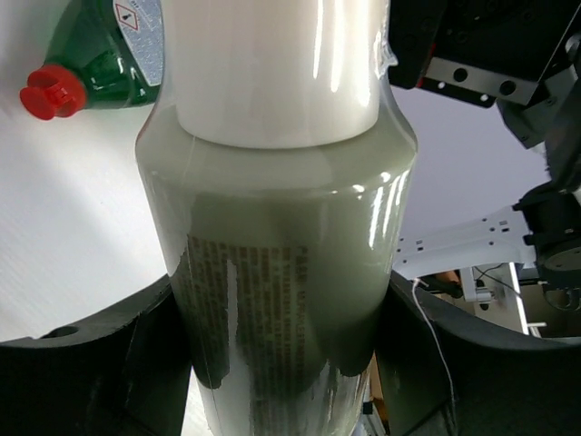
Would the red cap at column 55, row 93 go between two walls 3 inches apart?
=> yes
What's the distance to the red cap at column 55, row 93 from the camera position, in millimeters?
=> 209
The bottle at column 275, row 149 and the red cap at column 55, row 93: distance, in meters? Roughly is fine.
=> 0.21
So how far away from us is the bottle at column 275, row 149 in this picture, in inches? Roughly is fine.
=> 3
